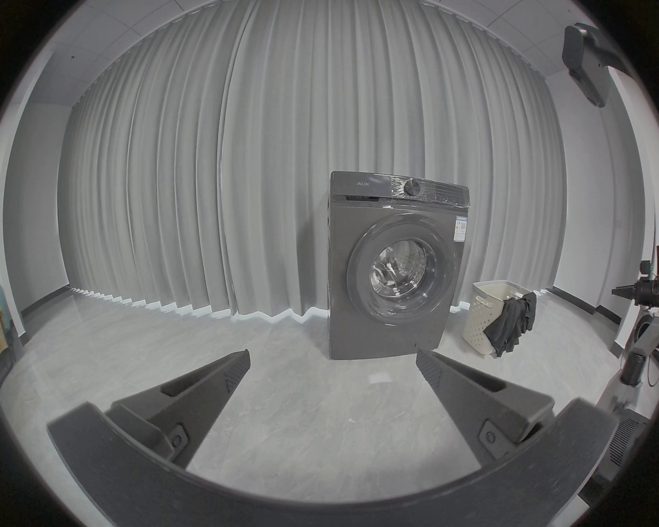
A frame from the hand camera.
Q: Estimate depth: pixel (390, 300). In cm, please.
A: 78 centimeters from the camera.
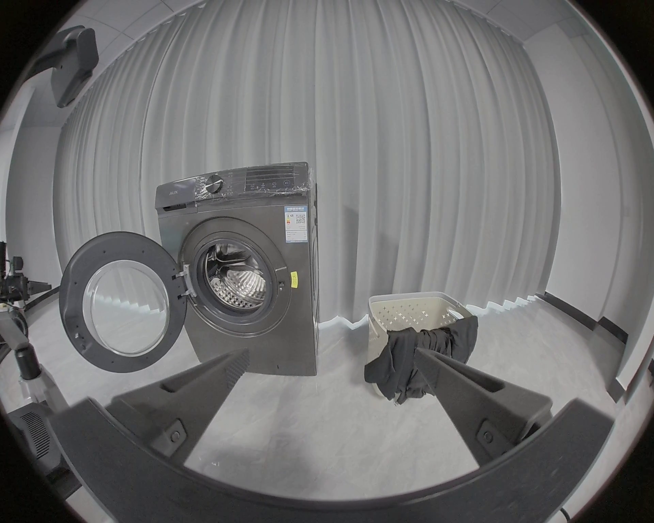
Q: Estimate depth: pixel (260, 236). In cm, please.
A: 54 centimeters from the camera.
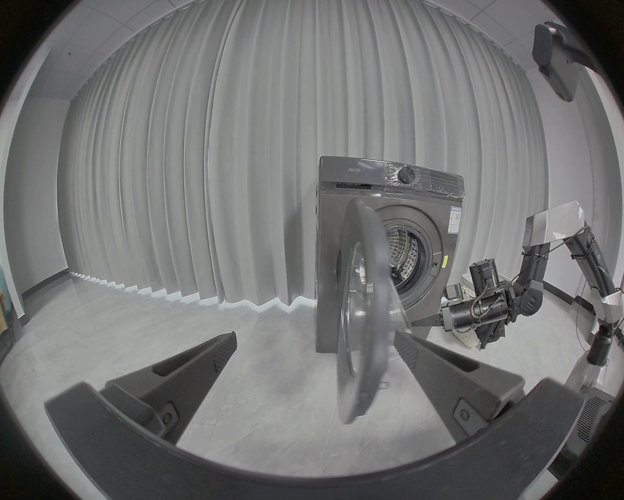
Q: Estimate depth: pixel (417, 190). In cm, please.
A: 52 centimeters from the camera.
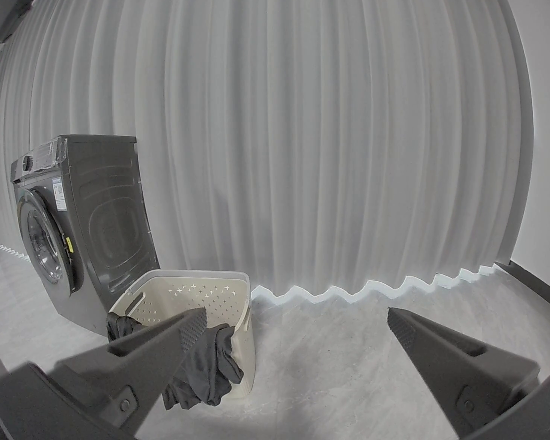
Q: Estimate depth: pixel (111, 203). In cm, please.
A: 67 centimeters from the camera.
